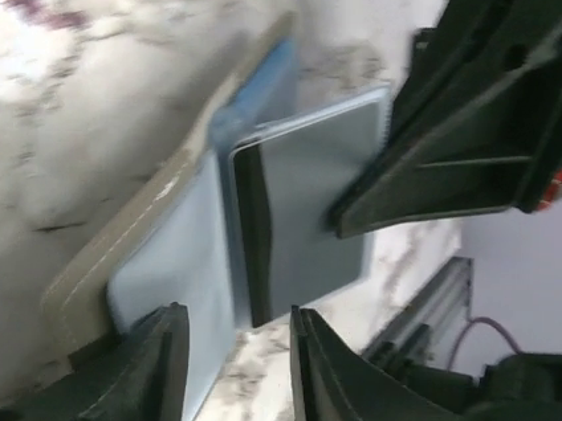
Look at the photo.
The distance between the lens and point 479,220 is 69.8 cm.
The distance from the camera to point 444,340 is 63.1 cm.
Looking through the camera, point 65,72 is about 15.3 cm away.
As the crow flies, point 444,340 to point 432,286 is 10.4 cm.
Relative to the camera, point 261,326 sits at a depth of 20.5 cm.
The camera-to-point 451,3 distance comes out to 19.3 cm.
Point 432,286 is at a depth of 56.9 cm.
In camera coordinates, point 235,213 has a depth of 17.0 cm.
